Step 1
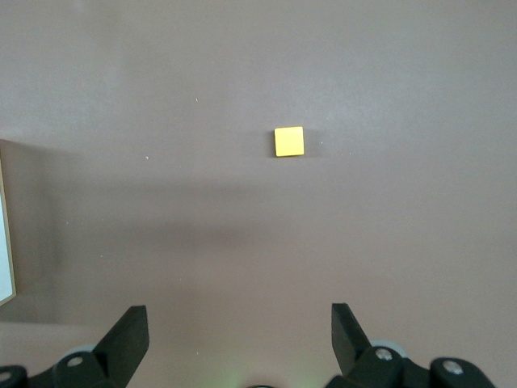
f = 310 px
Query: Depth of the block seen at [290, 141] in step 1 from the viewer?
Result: Around 56.4 cm.
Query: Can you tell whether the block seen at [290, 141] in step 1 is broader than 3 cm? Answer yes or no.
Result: Yes.
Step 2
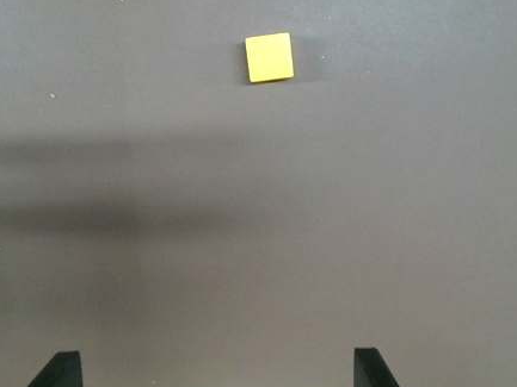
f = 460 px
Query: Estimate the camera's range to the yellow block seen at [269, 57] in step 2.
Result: Around 52.5 cm.
